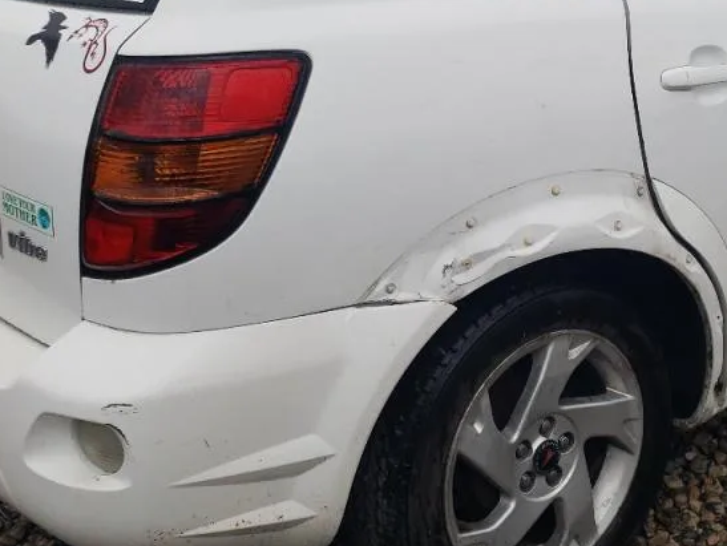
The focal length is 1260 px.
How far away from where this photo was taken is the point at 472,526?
250 centimetres

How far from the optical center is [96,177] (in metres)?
2.08

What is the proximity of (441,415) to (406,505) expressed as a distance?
0.59 feet

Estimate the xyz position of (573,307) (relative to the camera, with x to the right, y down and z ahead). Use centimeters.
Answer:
(40, 7, 236)

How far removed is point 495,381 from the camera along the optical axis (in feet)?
7.96

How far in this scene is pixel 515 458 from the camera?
8.07ft

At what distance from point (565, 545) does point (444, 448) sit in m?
0.46

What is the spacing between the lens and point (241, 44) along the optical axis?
6.67ft

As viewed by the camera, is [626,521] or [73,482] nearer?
[73,482]

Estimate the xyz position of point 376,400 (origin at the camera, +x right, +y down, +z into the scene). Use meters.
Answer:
(0.03, 0.22, 2.20)

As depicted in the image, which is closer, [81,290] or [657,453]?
[81,290]

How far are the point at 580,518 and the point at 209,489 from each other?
82 cm

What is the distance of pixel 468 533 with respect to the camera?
2471 millimetres

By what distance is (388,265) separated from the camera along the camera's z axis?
2.15 metres

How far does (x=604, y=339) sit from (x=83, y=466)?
3.21 feet

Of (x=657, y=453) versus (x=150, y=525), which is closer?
(x=150, y=525)

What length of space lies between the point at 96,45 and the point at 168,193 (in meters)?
0.28

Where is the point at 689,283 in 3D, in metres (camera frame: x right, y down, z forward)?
(0.66, 0.02, 2.50)

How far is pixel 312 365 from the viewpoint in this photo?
2.14 meters

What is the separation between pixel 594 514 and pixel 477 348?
579mm

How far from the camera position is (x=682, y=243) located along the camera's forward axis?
8.02ft
